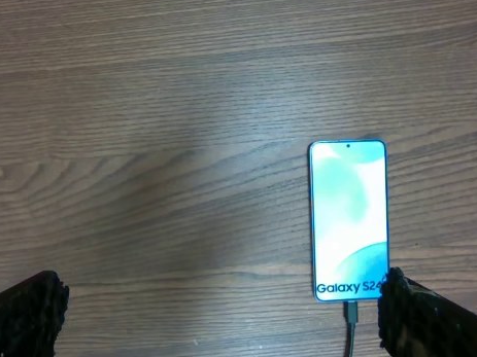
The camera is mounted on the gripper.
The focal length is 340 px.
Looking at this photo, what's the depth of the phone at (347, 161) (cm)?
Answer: 32.5 cm
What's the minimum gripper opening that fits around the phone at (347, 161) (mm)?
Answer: 73 mm
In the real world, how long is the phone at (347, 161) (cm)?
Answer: 15.7 cm
